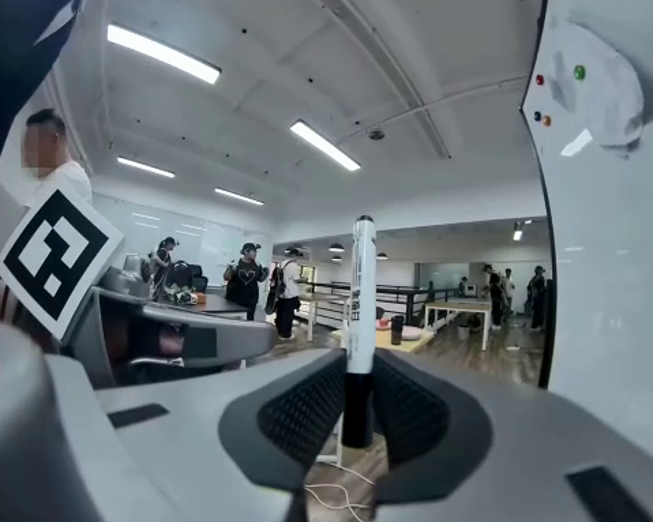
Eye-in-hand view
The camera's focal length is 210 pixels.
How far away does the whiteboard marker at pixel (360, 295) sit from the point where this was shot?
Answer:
Roughly 12.3cm from the viewpoint.
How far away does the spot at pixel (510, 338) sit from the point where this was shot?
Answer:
Roughly 290.0cm from the viewpoint.
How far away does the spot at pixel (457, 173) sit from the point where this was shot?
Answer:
Roughly 285.5cm from the viewpoint.
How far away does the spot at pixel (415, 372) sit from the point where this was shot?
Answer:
Roughly 7.8cm from the viewpoint.
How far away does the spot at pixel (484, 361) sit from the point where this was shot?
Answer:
Roughly 228.9cm from the viewpoint.
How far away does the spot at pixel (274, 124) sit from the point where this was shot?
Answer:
Roughly 320.9cm from the viewpoint.
